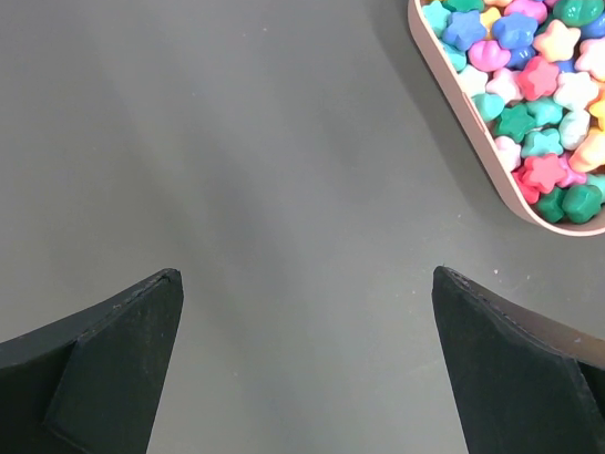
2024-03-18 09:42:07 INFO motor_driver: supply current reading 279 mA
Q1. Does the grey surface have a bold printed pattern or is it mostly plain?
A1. The grey surface is mostly plain, with only a few small specks on it.

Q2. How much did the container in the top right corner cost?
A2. I can't tell what the container cost from the photo.

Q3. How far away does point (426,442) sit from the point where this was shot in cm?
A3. 31.0

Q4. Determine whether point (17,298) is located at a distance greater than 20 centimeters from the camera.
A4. Yep

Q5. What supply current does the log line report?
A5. The log line reports a supply current of 279 mA.

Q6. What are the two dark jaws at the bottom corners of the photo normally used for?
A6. They are normally used for gripping and picking up objects.

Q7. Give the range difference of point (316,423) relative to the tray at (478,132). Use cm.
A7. 6.9

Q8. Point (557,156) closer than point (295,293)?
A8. Yep

